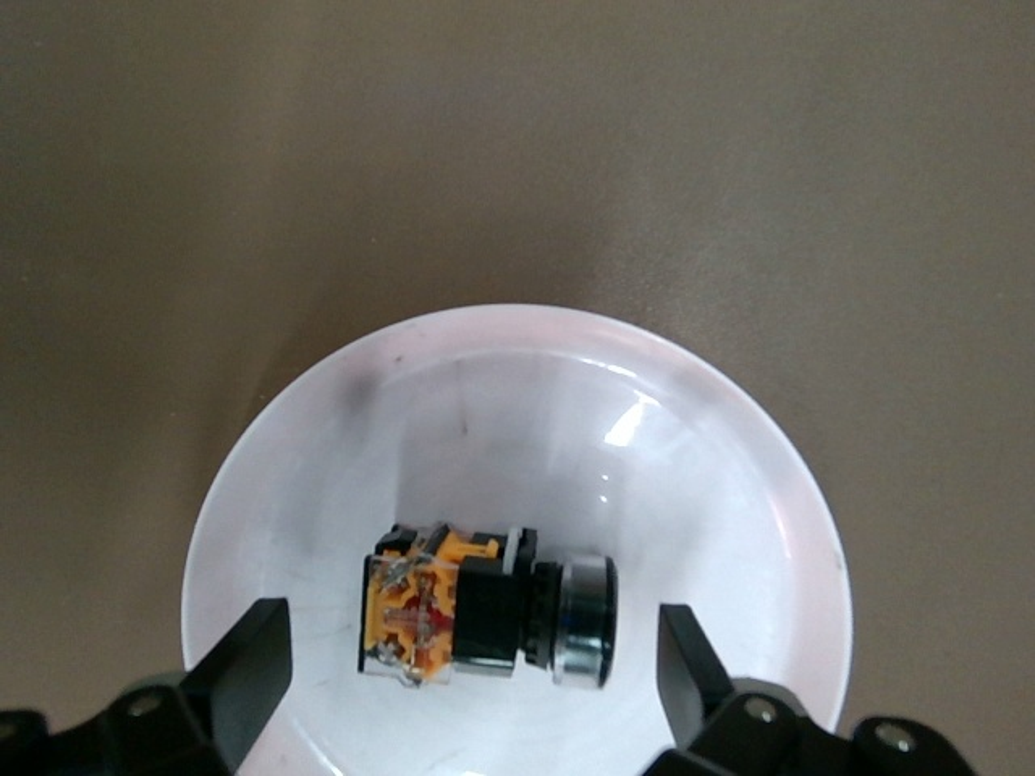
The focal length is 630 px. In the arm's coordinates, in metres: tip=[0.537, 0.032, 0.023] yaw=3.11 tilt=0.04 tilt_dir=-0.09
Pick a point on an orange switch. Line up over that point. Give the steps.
Orange switch: pixel (485, 623)
Where the gripper would land: (480, 617)
Gap right in the image ≈ 0.001 m
Gap up in the image ≈ -0.001 m
Image right, in the arm's axes = (cos(yaw), sin(yaw)) = (cos(3.11), sin(3.11)) = (-1.000, 0.032)
Image up, in the arm's axes = (-sin(yaw), cos(yaw)) = (-0.032, -1.000)
Move = gap right × image right + gap up × image up = 0.001 × (-1.000, 0.032) + (-0.001) × (-0.032, -1.000) = (-0.001, 0.001) m
Goal = tip + move = (0.537, 0.032) + (-0.001, 0.001) = (0.536, 0.033) m
Distance to move = √((-0.001)² + 0.001²) = 0.001 m
Lined up already (within 0.02 m)? 0.001 < 0.02, so yes
